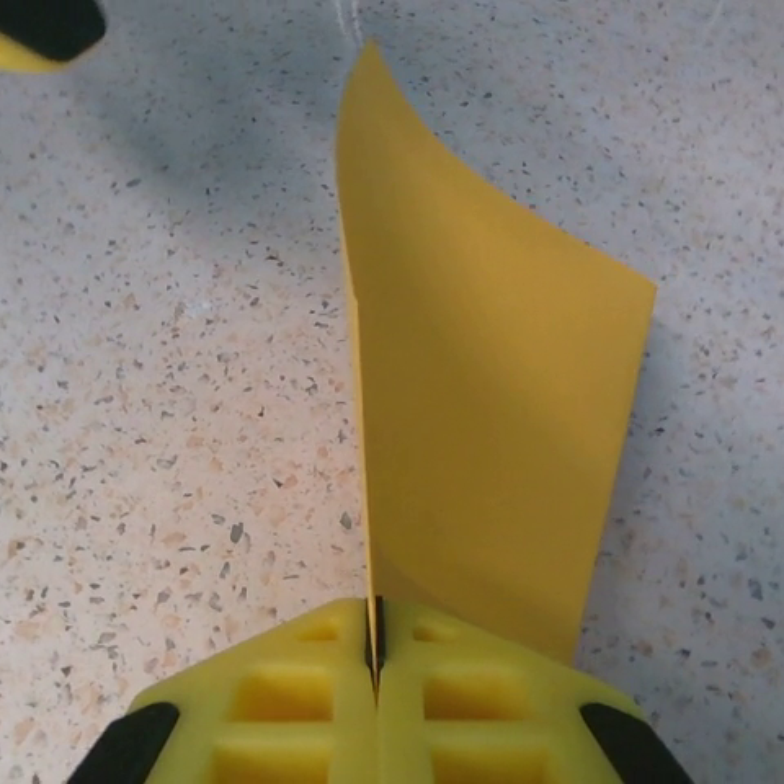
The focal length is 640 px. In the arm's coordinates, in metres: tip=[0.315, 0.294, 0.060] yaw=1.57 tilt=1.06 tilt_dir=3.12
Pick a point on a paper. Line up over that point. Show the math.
Paper: at (498, 330)
Where the gripper would land: (369, 698)
Gap right in the image: about 0.036 m
Gap up in the image: about 0.092 m
Image right, in the arm's axes = (cos(yaw), sin(yaw)) = (cos(1.57), sin(1.57)) = (0.001, 1.000)
Image up, in the arm's axes = (-sin(yaw), cos(yaw)) = (-1.000, 0.001)
Move = gap right * image right + gap up * image up = 0.036 * (0.001, 1.000) + 0.092 * (-1.000, 0.001) = (-0.092, 0.036) m
Target = tip + move = (0.315, 0.294) + (-0.092, 0.036) = (0.223, 0.330) m
Distance to move = sqrt((-0.092)^2 + 0.036^2) = 0.099 m
Lined up already (within 0.02 m)? 0.099 >= 0.02, so no
